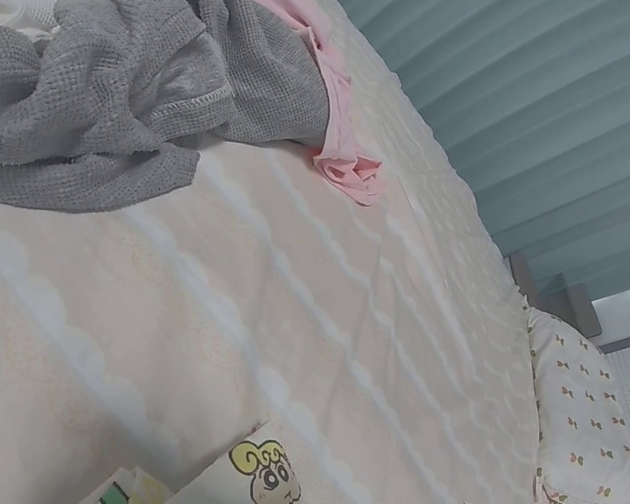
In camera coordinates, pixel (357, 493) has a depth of 20.8cm.
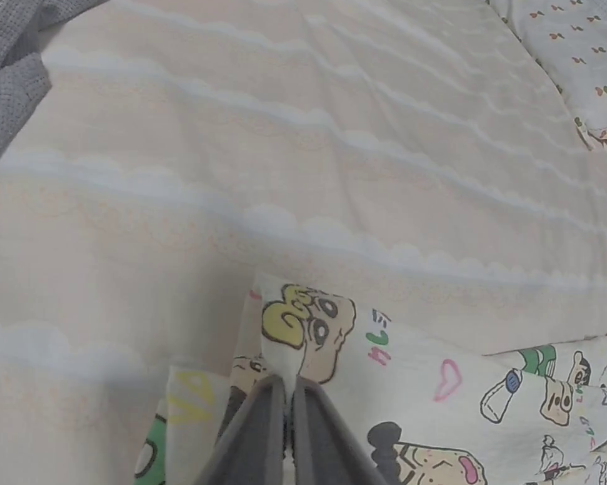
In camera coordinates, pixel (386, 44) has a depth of 29.6cm.
